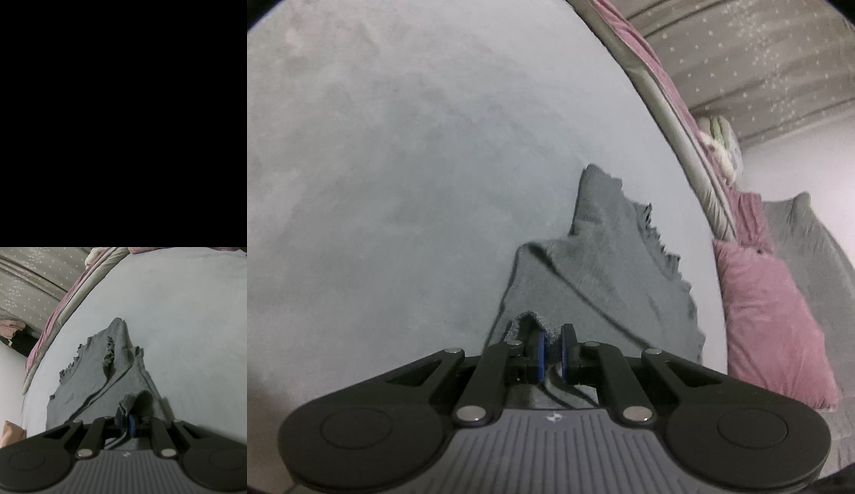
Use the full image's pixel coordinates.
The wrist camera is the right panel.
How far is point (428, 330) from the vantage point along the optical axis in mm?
126

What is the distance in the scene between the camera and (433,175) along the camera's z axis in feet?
0.49

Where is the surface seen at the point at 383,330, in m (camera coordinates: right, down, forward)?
(-0.076, 0.030, 0.109)

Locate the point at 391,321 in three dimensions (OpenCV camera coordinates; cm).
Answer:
(-7.4, 2.7, 11.3)

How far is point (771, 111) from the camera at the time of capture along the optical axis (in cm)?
158.2

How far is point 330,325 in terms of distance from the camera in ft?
0.29

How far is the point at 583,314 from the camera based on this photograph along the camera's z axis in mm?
215

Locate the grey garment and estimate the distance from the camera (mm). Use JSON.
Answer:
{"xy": [611, 266], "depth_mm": 254}

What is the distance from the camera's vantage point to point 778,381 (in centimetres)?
50.1

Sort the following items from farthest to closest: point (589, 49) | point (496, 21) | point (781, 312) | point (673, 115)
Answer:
point (673, 115)
point (781, 312)
point (589, 49)
point (496, 21)

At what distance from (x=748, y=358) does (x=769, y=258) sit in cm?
45.2

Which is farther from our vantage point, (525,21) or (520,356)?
(525,21)

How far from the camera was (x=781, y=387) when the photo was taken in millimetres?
491

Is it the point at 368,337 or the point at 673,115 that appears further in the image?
the point at 673,115

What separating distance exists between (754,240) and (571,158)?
45.50 inches

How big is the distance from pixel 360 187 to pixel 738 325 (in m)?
0.84

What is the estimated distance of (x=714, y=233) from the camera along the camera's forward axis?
0.97m

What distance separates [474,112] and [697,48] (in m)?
2.26
